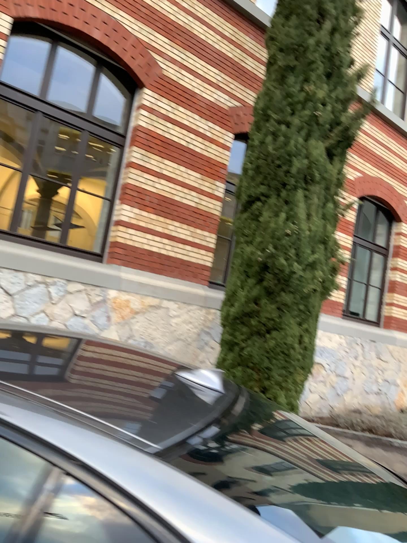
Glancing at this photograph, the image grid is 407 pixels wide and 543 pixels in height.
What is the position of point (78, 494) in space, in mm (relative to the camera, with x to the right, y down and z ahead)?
(-219, 402, 796)

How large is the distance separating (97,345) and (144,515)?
667 mm

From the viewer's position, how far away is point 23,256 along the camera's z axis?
5.00 m

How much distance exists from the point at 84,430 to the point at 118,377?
0.29 metres

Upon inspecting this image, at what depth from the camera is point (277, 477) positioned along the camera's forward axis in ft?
4.09

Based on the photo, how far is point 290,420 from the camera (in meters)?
1.47

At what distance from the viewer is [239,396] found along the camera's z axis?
1378 millimetres

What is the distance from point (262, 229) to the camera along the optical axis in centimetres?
498

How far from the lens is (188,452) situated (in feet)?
3.07

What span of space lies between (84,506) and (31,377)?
37 centimetres

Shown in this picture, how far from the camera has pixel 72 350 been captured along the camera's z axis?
126 cm

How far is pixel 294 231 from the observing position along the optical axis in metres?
4.97

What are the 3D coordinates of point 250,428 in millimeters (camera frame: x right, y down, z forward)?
(129, 445, 1235)

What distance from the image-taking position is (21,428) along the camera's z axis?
86 cm

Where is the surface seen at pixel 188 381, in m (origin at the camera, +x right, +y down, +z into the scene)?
(-0.04, 0.35, 1.37)
